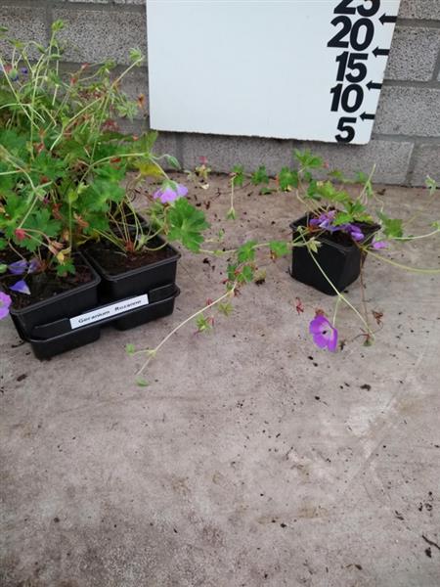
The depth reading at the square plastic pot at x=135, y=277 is 88.9 cm.
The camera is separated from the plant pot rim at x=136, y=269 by 88.6 cm.
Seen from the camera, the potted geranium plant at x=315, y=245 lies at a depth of 90.1 cm.
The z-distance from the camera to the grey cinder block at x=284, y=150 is 128.9 cm.
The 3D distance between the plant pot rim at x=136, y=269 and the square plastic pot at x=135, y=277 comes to 0.9 cm.
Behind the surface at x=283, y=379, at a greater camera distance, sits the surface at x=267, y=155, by 41.0 cm.
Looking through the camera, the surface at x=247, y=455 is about 81.0 cm away.
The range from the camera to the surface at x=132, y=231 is 95.0 cm.
